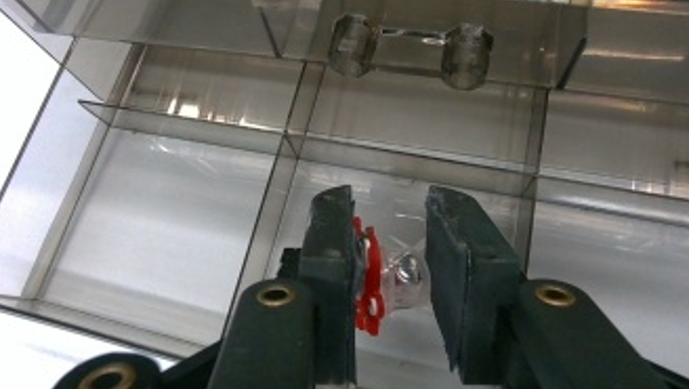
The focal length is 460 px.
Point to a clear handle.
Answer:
(410, 47)

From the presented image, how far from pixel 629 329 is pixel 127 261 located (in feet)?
0.494

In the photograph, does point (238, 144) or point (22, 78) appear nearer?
point (238, 144)

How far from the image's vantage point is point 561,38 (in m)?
0.093

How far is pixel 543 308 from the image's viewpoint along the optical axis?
0.068 metres

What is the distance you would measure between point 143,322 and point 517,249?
0.115 metres

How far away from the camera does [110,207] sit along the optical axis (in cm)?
15.6

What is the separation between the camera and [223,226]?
0.148 meters

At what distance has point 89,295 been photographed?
14.6 cm

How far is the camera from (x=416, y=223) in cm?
13.1

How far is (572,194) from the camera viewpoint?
13.5 centimetres

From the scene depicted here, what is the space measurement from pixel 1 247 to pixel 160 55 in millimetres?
87

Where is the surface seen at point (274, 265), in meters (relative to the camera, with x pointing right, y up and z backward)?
(-0.022, -0.022, -0.141)

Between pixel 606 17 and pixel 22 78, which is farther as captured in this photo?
pixel 22 78

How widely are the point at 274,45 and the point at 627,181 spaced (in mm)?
110

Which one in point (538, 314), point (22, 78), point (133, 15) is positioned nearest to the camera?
point (538, 314)

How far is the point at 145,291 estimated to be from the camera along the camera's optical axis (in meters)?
0.144

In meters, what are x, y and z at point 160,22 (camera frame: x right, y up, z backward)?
(-0.048, 0.045, -0.120)
